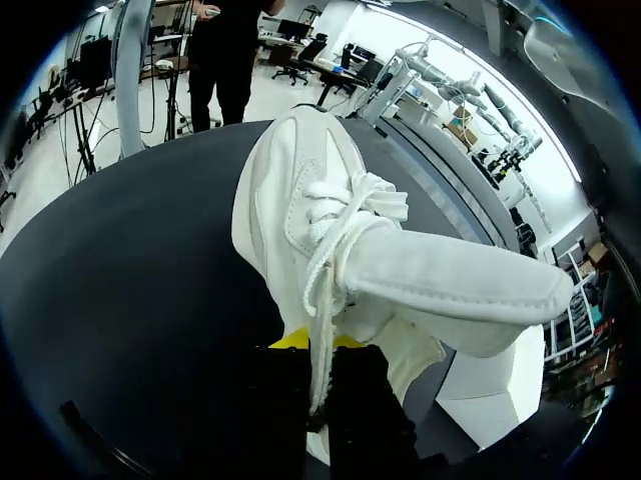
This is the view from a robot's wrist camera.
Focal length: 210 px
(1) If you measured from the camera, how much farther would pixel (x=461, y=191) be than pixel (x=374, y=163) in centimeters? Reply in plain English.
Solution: Taking pixel (x=374, y=163) as the reference, pixel (x=461, y=191) is farther away by 30.5 cm.
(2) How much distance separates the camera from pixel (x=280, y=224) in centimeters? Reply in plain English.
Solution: The camera sees pixel (x=280, y=224) at a depth of 11.3 cm.
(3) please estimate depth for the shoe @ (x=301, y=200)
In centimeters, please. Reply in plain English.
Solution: Relative to the camera, the shoe @ (x=301, y=200) sits at a depth of 10.9 cm.
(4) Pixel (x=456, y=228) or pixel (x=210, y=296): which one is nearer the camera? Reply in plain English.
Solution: Comparing how far pixel (x=456, y=228) and pixel (x=210, y=296) are from the camera, the nearer is pixel (x=210, y=296).
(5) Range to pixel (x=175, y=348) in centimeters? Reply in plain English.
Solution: The distance between the lens and pixel (x=175, y=348) is 16.8 cm.
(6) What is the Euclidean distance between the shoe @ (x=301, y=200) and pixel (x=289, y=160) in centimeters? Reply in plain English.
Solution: Pixel (x=289, y=160) lies at a distance from the shoe @ (x=301, y=200) of about 2.7 cm.
